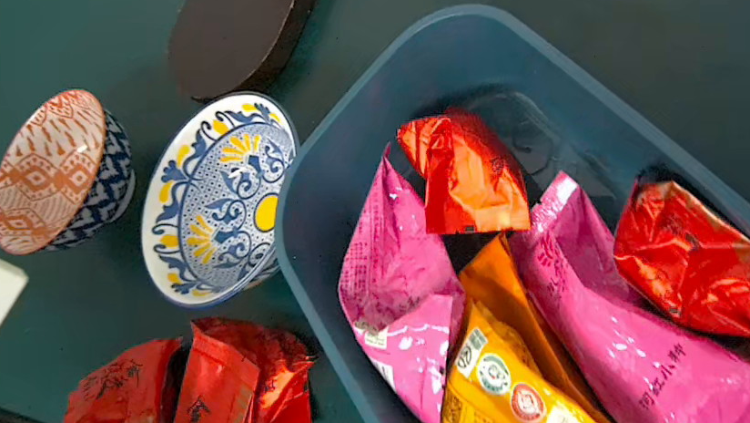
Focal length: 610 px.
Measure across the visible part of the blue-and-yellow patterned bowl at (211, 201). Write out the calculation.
Real span ≈ 12.4 cm
Opposite edges: (198, 307), (233, 94)
Apparent span = sqrt((233 - 198)^2 + (307 - 94)^2) = 216 px
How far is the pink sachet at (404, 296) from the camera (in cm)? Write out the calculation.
Real span ≈ 5.4 cm
Opposite edges: (348, 319), (456, 276)
Apparent span = sqrt((456 - 348)^2 + (319 - 276)^2) = 116 px
Depth = focal length * real span / apparent span = 610 * 5.4 / 116 = 28.4 cm
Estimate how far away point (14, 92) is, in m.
0.614
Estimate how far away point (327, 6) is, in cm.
46.5
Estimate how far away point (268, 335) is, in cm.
36.4
